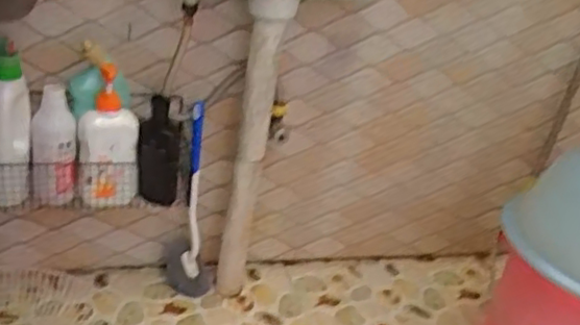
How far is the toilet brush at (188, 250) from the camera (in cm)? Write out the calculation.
Edge pixels: (190, 107), (199, 297)
Physical size across the view ≈ 33.2 cm
Size in the image = √((199 - 190)² + (297 - 107)²) = 190 px
Focal length ≈ 670 px
Depth = focal length × physical size / size in the image = 670 × 33.2 / 190 = 117.1 cm
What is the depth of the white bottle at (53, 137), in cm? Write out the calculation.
Edge pixels: (53, 83), (53, 206)
Physical size across the view ≈ 18.1 cm
Size in the image = 206 - 83 = 123 px
Depth = focal length × physical size / size in the image = 670 × 18.1 / 123 = 98.6 cm
